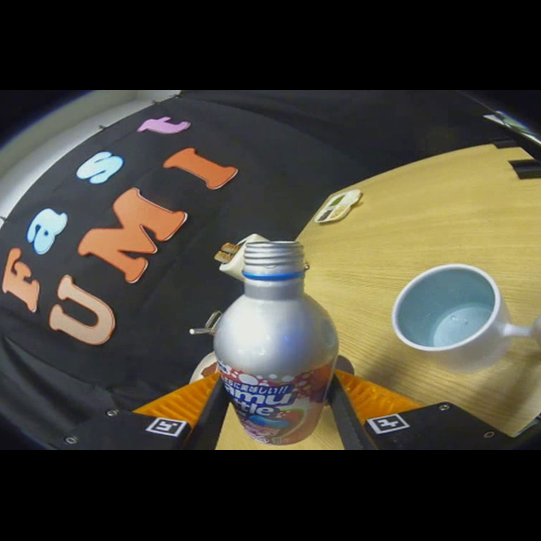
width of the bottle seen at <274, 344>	2.2 inches
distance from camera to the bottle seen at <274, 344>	3.7 inches
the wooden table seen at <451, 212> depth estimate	7.9 inches
